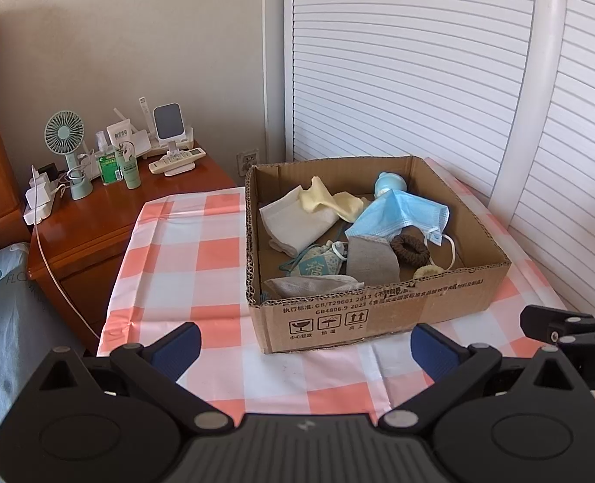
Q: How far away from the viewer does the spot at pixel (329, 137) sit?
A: 90.1 centimeters
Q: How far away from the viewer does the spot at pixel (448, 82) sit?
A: 50.3 centimeters
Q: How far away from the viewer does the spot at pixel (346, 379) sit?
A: 27.3 centimeters
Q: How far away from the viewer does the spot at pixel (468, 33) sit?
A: 41.7 centimeters
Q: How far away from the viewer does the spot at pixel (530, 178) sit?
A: 40.3 centimeters
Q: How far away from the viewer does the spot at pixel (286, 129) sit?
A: 108.8 centimeters
